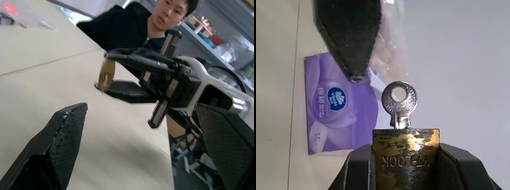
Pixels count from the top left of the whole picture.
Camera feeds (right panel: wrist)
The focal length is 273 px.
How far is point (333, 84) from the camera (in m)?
0.329
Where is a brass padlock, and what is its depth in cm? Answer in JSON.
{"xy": [407, 160], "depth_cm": 9.5}
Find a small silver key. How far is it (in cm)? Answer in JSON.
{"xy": [400, 102], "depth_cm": 10.0}
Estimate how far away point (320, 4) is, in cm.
8.9
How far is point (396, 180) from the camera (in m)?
0.096
